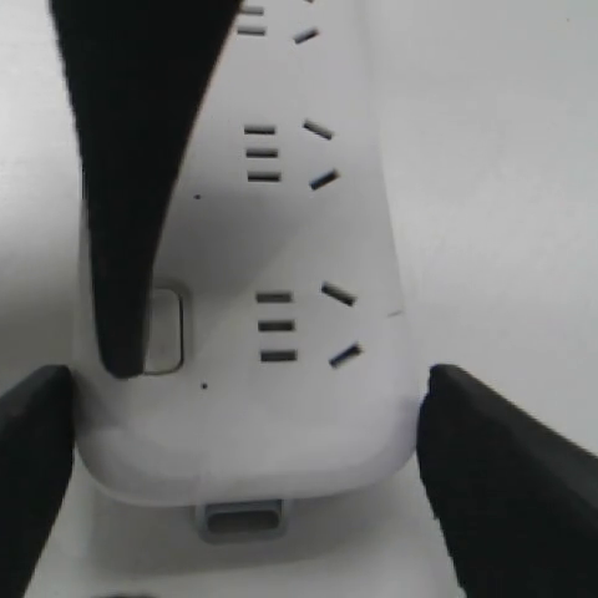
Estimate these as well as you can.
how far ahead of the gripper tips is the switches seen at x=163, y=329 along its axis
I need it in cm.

It's 1.1 centimeters.

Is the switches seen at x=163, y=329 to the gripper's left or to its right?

Going by the photo, left.

